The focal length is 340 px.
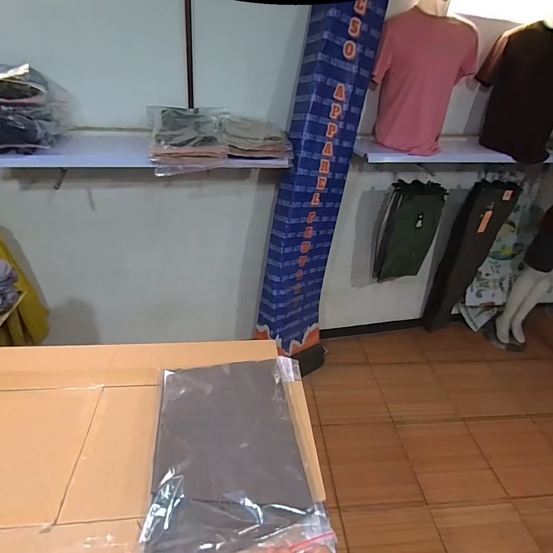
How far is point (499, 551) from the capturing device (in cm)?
134.1

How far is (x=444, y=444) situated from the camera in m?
1.684

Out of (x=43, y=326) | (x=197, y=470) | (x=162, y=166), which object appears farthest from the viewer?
(x=43, y=326)

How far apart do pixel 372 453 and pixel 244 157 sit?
4.946 feet

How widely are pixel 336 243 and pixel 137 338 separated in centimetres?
129.2

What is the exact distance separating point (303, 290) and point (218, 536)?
140.4 centimetres

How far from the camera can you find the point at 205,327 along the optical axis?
1.951m

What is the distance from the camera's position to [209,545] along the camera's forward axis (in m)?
0.493

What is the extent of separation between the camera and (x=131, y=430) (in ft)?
2.078

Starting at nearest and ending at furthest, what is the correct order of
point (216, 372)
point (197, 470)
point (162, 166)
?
point (197, 470), point (216, 372), point (162, 166)

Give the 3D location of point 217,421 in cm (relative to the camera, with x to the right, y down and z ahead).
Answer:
(-11.3, 27.7, 63.9)

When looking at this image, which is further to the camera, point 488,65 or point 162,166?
point 488,65

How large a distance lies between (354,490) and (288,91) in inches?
73.36

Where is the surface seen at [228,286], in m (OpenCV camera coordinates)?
(-0.280, 0.055, 1.947)

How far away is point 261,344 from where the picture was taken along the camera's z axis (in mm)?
828

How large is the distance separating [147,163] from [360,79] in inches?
38.49

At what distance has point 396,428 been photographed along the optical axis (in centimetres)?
174.6

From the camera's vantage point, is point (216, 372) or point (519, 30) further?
point (519, 30)

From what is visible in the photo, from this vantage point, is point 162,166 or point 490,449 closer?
point 162,166

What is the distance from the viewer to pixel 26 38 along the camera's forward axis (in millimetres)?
1347

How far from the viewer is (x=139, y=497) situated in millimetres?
548

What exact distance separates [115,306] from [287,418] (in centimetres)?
149.5

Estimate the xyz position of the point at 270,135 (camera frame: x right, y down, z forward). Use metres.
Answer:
(-0.027, -0.594, 1.442)
